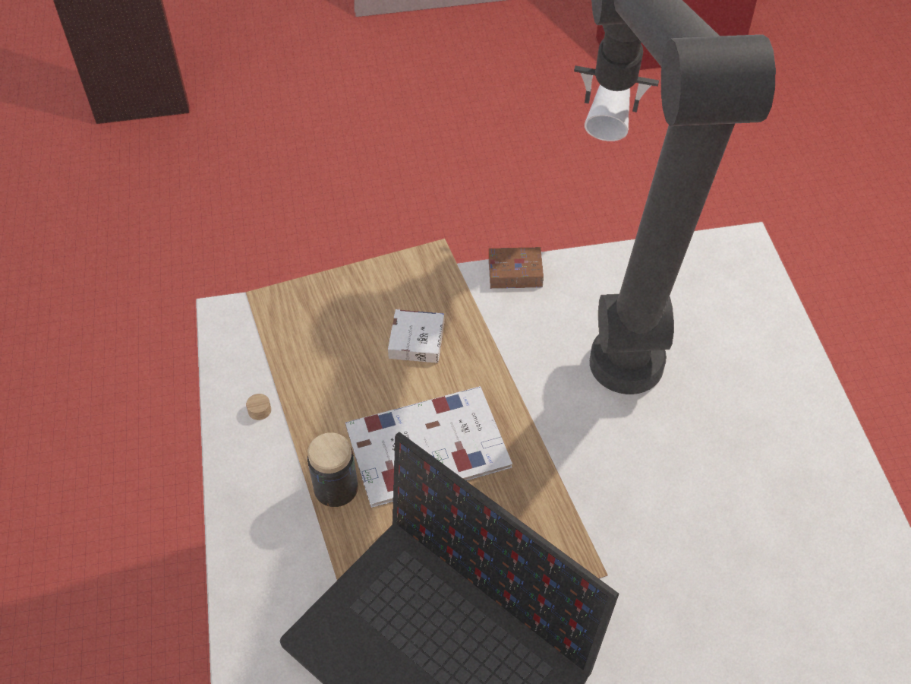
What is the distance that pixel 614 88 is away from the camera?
1.65 m

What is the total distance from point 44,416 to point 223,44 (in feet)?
4.77

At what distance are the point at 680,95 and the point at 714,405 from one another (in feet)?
2.29

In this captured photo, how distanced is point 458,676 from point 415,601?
4.69 inches

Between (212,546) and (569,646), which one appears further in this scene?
(212,546)

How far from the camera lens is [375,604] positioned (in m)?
1.47

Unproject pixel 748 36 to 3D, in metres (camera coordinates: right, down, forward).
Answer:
(0.309, -0.322, 1.133)

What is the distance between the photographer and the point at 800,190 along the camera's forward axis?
304.2cm

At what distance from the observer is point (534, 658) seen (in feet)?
4.66

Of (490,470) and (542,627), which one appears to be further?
(490,470)

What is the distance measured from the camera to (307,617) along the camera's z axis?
1.46 meters

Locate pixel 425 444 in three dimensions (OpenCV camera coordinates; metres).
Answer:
(-0.045, 0.155, 1.628)

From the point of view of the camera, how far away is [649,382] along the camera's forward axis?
5.511 feet

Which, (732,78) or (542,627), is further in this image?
(542,627)

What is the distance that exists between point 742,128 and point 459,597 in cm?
216.6

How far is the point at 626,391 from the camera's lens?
168.8 cm

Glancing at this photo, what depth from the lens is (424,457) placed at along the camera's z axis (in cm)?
136.9
